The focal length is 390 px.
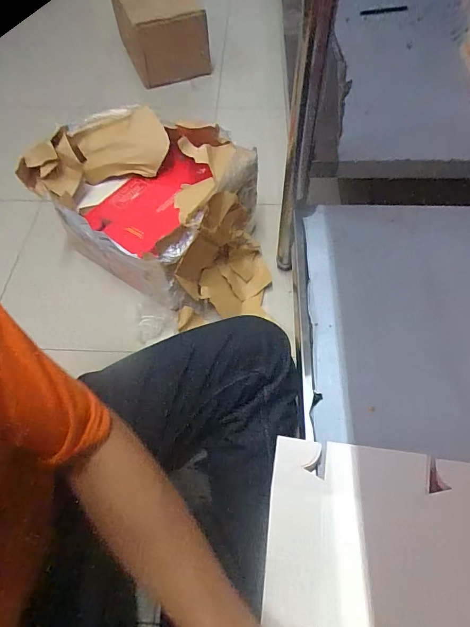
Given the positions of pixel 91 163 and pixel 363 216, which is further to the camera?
pixel 91 163

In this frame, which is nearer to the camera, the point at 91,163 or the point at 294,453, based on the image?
the point at 294,453

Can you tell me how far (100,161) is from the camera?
78.0cm

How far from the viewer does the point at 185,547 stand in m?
0.34

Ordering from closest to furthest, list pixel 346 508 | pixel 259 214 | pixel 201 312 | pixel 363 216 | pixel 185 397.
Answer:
pixel 346 508 → pixel 185 397 → pixel 363 216 → pixel 201 312 → pixel 259 214

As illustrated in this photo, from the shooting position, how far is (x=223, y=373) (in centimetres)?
53.1

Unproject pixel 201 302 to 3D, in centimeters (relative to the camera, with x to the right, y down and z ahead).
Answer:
(-6.1, -2.0, 71.2)

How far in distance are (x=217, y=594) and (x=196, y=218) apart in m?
0.50

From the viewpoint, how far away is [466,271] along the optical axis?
630 millimetres

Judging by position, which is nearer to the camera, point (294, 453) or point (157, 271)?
point (294, 453)

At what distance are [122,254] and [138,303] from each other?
0.11 m

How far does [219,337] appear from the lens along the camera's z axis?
53.8 cm

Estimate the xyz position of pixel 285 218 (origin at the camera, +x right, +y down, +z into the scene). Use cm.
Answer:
(9.4, -17.9, 73.0)

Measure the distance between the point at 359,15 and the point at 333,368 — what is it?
3.250 ft

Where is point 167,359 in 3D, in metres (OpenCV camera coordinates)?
(-0.095, 0.065, 0.549)

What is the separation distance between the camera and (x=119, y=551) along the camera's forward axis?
1.097ft

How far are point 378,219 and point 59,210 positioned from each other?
57.9 cm

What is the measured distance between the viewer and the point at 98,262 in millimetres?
821

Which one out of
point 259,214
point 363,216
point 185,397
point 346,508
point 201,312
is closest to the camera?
point 346,508

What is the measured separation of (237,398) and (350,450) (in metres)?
0.16

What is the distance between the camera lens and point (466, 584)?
0.39m

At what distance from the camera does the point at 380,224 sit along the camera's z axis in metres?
0.65

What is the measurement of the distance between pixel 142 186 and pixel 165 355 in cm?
38.8
